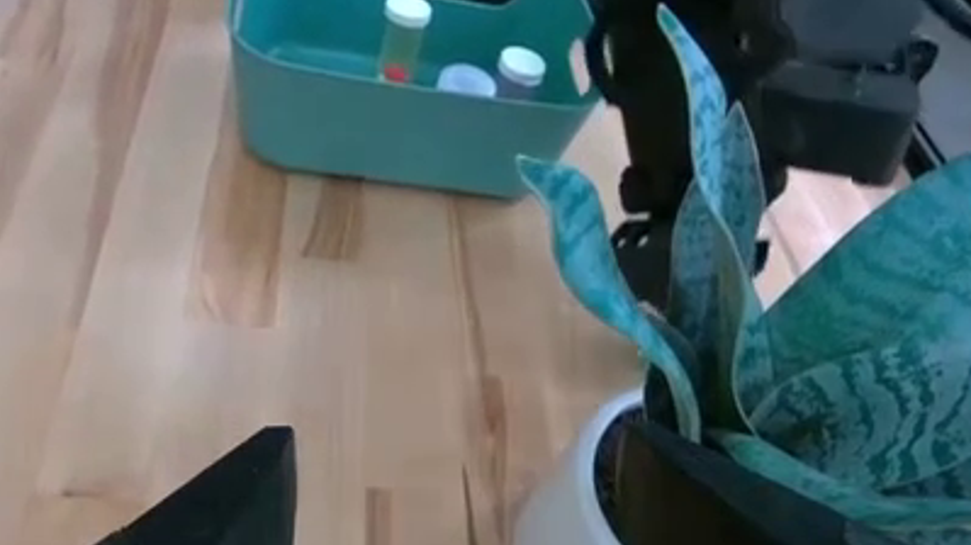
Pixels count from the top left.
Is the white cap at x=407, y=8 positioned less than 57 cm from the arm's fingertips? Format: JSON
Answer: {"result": true}
